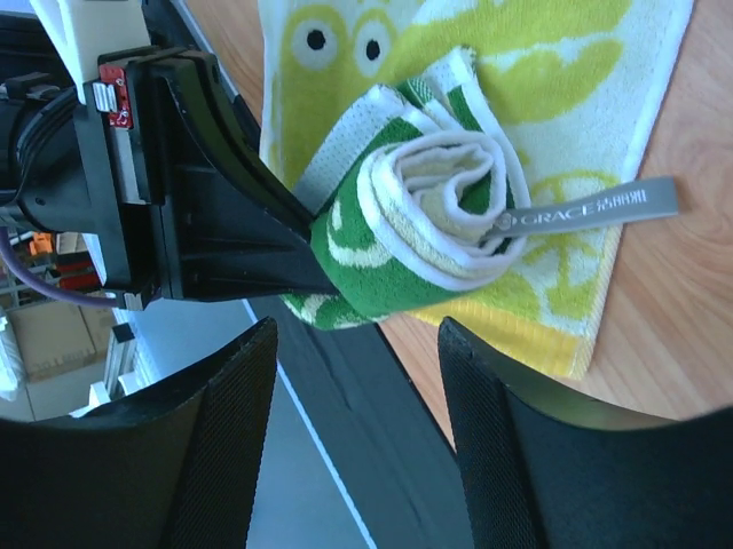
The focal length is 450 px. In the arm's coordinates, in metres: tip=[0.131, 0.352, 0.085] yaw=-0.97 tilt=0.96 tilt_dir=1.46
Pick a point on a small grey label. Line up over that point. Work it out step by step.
Small grey label: at (647, 199)
Spot straight below the gripper: (420, 308)
Offset right in the image ≈ 0.059 m
Offset up in the image ≈ 0.044 m
Image right, in the arm's axes = (cos(yaw), sin(yaw)) = (cos(-0.97), sin(-0.97)) = (0.565, -0.825)
Image up, in the arm's axes = (-sin(yaw), cos(yaw)) = (0.825, 0.565)
Move = offset right × image right + offset up × image up = 0.059 × (0.565, -0.825) + 0.044 × (0.825, 0.565) = (0.070, -0.024) m
New position = tip + move = (0.131, 0.352) + (0.070, -0.024) = (0.201, 0.328) m
Distance to move = √(0.070² + (-0.024)²) = 0.074 m
Lined up before moving (within 0.02 m)? 0.074 ≥ 0.02, so no
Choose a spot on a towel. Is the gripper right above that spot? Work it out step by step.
Towel: at (574, 71)
Spot straight below the gripper: (420, 308)
Offset right in the image ≈ 0.031 m
Offset up in the image ≈ 0.084 m
Image right, in the arm's axes = (cos(yaw), sin(yaw)) = (cos(-0.97), sin(-0.97)) = (0.565, -0.825)
Image up, in the arm's axes = (-sin(yaw), cos(yaw)) = (0.825, 0.565)
Move = offset right × image right + offset up × image up = 0.031 × (0.565, -0.825) + 0.084 × (0.825, 0.565) = (0.087, 0.022) m
New position = tip + move = (0.131, 0.352) + (0.087, 0.022) = (0.218, 0.374) m
Distance to move = √(0.087² + 0.022²) = 0.090 m
Lined up (within 0.02 m)? 0.090 ≥ 0.02, so no
